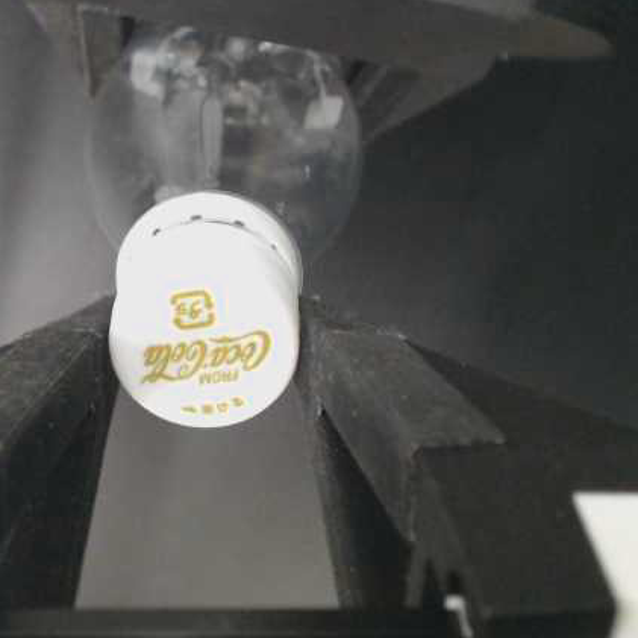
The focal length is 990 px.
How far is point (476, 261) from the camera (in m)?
0.357
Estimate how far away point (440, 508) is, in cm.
8.6
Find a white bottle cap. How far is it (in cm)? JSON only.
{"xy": [209, 265], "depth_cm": 13.9}
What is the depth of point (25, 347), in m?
0.123
